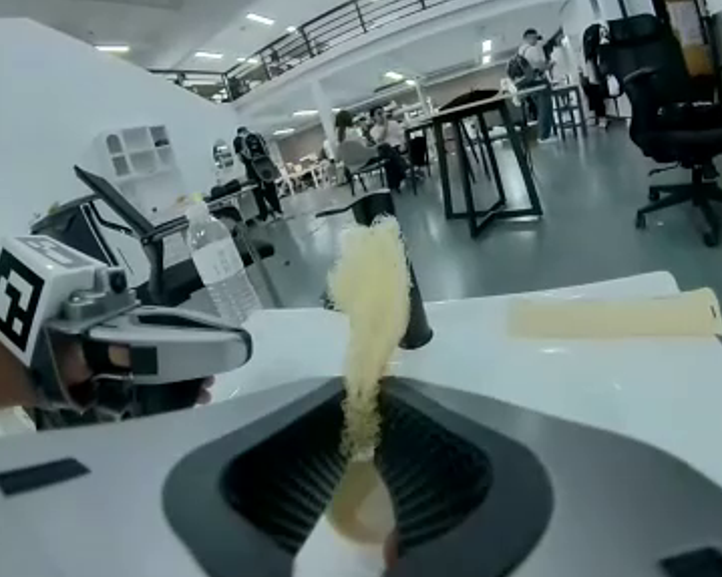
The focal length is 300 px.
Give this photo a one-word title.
Gripping
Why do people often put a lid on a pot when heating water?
A lid traps heat and steam, so the water boils sooner and less energy is used.
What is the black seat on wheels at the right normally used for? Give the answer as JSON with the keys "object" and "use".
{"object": "office chair", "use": "sitting at a desk or table"}
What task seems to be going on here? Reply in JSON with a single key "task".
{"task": "using a gripper to hold a pale yellow, frizzy item above a white surface"}
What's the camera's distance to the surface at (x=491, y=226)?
1.84 metres
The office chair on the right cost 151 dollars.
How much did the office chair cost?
151 dollars
